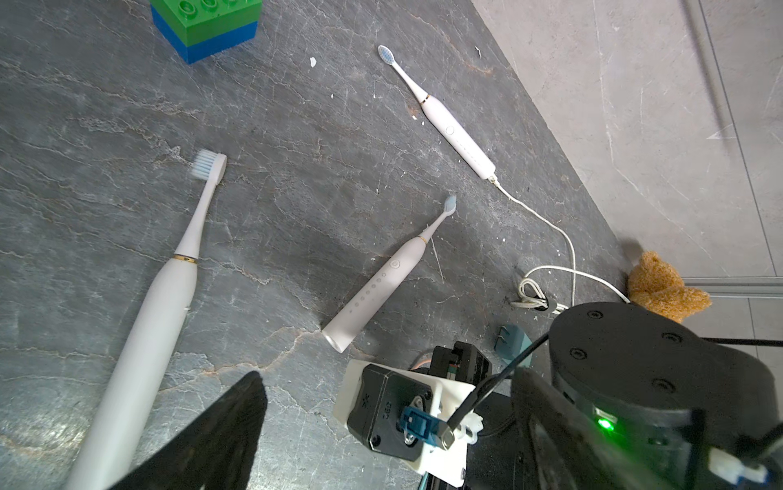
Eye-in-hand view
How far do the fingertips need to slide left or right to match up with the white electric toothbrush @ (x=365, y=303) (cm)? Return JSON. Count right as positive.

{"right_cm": -2.2}

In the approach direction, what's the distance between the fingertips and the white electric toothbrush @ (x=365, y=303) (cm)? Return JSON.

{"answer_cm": 12.8}

